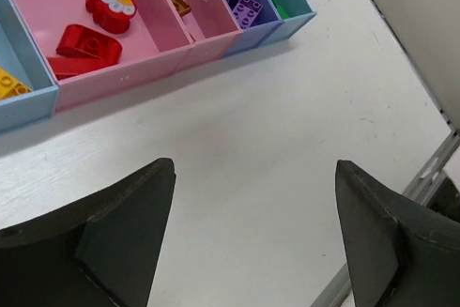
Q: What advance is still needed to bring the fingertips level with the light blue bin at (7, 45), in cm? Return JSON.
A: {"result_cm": 21.7}
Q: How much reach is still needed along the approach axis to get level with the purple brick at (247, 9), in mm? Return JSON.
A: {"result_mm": 367}
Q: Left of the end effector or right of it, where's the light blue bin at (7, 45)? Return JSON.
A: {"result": "left"}
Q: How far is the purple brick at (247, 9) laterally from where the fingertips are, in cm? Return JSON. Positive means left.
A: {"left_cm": 2.3}
